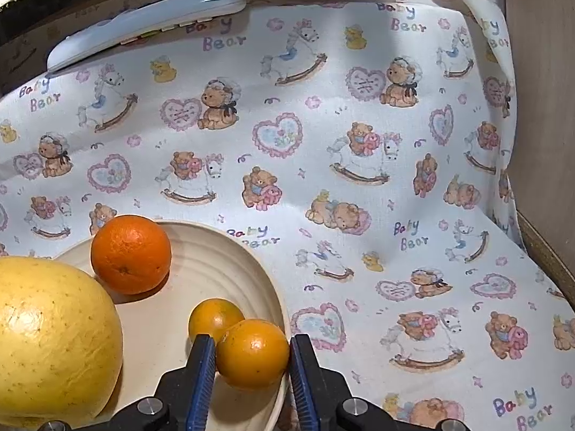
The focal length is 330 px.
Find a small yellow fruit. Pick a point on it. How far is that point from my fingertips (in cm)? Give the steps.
Where the fingertips would meet: at (255, 349), depth ≈ 12.9 cm
Small yellow fruit: at (253, 348), depth ≈ 11.1 cm
Ahead = object depth − fingertip depth = 11.1 − 12.9 = -1.8 cm
Right of the fingertips ≈ -0.1 cm
Down from the fingertips ≈ -0.6 cm
Distance = √(ahead² + right² + down²) = √((-1.8)² + (-0.1)² + (-0.6)²) = 1.9 cm
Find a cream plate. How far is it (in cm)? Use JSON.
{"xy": [209, 263], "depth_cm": 20.0}
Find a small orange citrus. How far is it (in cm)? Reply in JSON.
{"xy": [131, 249], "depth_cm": 17.5}
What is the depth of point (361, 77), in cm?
19.3
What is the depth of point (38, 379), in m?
0.10
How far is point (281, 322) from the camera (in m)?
0.15
